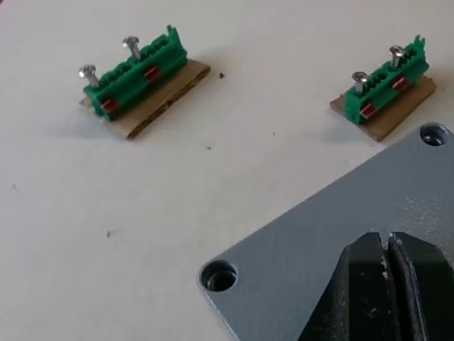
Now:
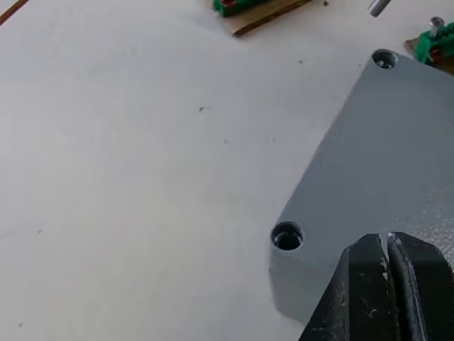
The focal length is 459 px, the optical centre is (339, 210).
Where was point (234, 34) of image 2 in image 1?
[127, 136]
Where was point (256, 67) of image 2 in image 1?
[162, 175]
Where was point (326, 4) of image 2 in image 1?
[222, 76]
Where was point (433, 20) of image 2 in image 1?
[355, 76]
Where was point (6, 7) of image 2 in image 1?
out of view
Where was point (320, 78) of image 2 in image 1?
[241, 168]
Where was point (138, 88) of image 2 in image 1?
[18, 241]
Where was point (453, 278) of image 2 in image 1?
on the gripper
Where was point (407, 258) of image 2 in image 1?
on the gripper
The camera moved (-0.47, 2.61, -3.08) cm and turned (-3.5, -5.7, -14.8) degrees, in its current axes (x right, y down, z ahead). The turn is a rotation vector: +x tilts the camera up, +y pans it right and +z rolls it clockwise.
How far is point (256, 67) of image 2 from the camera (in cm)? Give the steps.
In image 1: (162, 175)
Lens distortion: small
With the camera's turn undone = (162, 175) rotated by (3.5, 5.7, 14.8) degrees = (229, 111)
Parallax in y = 111 - 67 = 44 px
Pixels from centre = 111 - 210 = -99 px
Depth = (focal length * move down - pixels from centre * move ahead) / parallax = (459 * 2.61 - (-99) * (-3.08)) / 44 = (1197.99 - 304.92) / 44 = 893.07 / 44 = 20.3 cm
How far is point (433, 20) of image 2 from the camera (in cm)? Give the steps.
In image 1: (355, 76)
Lens distortion: small
With the camera's turn undone = (355, 76) rotated by (3.5, 5.7, 14.8) degrees = (440, 58)
Parallax in y = 58 - 20 = 38 px
Pixels from centre = 58 - 210 = -152 px
Depth = (focal length * move down - pixels from centre * move ahead) / parallax = (459 * 2.61 - (-152) * (-3.08)) / 38 = (1197.99 - 468.16) / 38 = 729.83 / 38 = 19.2 cm
